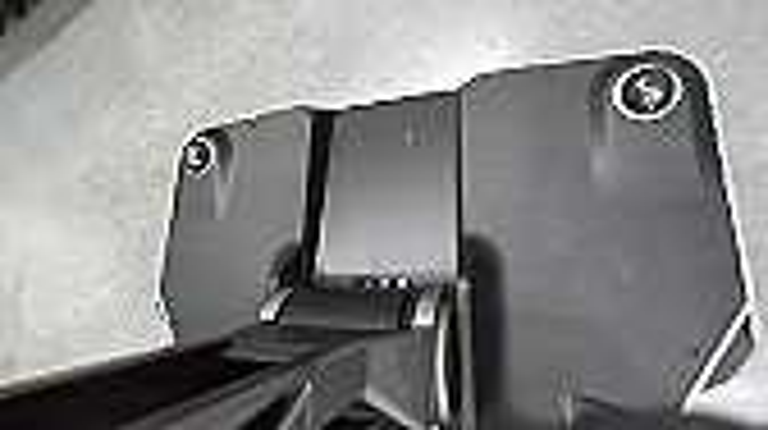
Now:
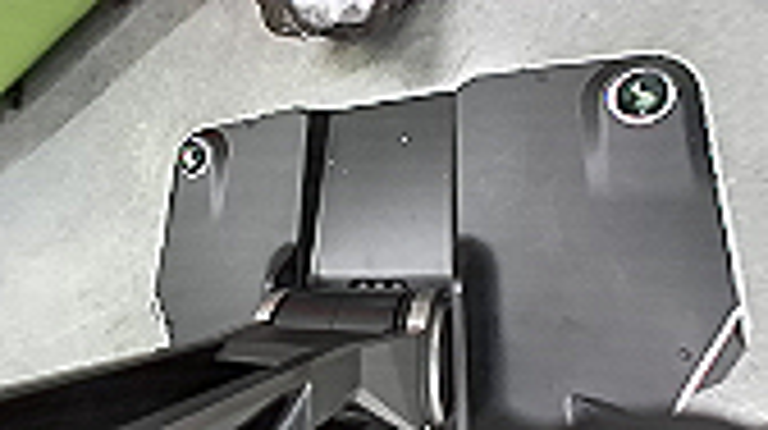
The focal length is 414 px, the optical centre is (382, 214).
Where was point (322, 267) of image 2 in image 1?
[326, 266]
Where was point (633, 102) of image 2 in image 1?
[638, 98]
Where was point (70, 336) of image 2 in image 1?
[77, 335]
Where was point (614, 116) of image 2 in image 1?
[619, 111]
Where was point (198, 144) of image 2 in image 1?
[203, 143]
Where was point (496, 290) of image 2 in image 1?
[501, 288]
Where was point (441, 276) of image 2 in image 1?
[446, 275]
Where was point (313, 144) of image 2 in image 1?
[317, 143]
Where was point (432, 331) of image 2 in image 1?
[437, 330]
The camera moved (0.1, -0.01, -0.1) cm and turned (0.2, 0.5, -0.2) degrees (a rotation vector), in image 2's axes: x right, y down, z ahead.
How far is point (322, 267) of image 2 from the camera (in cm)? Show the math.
In image 1: (326, 266)
Lens distortion: small
Corrected for the turn = (326, 266) rotated by (-0.2, -0.5, 0.2) degrees = (322, 267)
Parallax in x = 322 - 322 = 0 px, too small to triangulate
Depth by eye ~ 50.9 cm
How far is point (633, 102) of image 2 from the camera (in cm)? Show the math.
In image 1: (638, 98)
Lens distortion: small
Corrected for the turn = (638, 98) rotated by (-0.2, -0.5, 0.2) degrees = (633, 101)
Parallax in y = 101 - 102 = -1 px, too small to triangulate
Depth by eye ~ 38.3 cm
